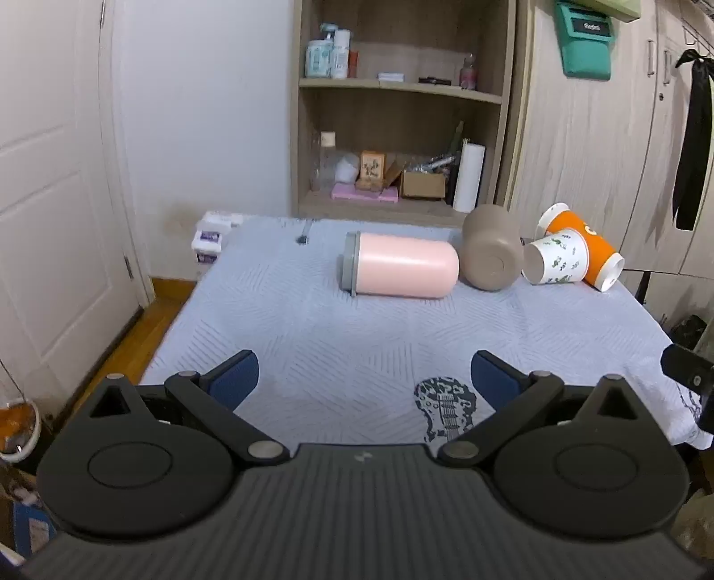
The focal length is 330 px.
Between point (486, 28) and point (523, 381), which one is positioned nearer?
point (523, 381)

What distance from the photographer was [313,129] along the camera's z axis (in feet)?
2.762

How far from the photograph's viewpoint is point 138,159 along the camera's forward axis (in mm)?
1090

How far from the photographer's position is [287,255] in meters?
0.413

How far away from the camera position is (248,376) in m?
0.122

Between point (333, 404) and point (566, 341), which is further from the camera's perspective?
point (566, 341)

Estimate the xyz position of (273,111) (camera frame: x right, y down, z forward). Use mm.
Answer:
(-294, -553, 996)

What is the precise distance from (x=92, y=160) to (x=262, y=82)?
74.2 cm

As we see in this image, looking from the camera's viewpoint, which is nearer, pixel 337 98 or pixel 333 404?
pixel 333 404

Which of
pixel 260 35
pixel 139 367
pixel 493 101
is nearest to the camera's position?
pixel 493 101

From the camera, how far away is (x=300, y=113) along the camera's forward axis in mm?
710

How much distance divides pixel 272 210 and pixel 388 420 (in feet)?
3.574

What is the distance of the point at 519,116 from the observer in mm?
603

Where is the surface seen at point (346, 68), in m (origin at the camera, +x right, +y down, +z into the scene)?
(-0.034, -0.489, 0.679)

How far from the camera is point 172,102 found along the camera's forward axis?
97.5 centimetres

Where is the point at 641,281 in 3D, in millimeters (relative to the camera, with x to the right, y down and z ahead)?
(877, 19, 767)

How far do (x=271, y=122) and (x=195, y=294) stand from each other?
88.1 cm

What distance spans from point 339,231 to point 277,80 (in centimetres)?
78.0

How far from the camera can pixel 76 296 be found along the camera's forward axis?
3.086ft

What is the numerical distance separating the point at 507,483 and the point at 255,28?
4.026ft

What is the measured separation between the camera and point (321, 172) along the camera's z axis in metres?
0.912

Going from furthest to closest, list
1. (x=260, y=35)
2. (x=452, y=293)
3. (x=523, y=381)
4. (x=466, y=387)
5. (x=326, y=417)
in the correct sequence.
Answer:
(x=260, y=35), (x=452, y=293), (x=466, y=387), (x=326, y=417), (x=523, y=381)

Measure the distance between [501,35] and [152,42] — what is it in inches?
46.87
